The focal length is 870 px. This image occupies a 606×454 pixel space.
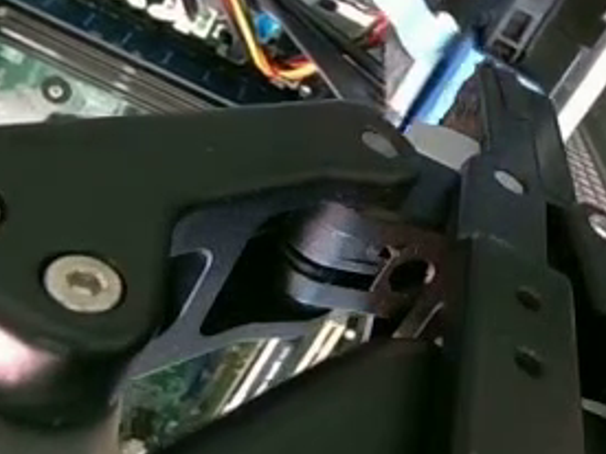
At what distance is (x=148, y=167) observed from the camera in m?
0.09

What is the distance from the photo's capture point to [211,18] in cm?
33.2

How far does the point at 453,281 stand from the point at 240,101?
267 millimetres

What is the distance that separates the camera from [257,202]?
3.89 inches

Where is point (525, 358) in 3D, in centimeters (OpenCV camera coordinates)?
(2.2, 1.3, 8.4)

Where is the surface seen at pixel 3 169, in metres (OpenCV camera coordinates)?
(-0.027, -0.005, 0.083)

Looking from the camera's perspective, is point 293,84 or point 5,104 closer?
point 293,84

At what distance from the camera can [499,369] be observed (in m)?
0.08

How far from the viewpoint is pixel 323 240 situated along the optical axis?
0.373ft

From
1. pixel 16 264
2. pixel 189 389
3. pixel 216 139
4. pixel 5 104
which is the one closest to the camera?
pixel 16 264

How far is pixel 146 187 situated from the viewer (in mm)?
89

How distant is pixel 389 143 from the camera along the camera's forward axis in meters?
0.12

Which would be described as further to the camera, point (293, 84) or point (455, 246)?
point (293, 84)

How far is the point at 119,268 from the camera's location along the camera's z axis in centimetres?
7.8

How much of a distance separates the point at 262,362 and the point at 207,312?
25.2 centimetres

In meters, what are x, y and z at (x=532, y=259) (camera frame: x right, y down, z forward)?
(0.027, 0.004, 0.099)

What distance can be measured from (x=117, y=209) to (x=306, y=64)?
0.25 meters

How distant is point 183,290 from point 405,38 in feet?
0.26

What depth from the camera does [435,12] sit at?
155mm

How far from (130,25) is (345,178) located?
0.26 meters

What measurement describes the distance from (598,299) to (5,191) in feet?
0.23

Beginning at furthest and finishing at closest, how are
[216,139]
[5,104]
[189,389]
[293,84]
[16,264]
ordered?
[189,389], [5,104], [293,84], [216,139], [16,264]
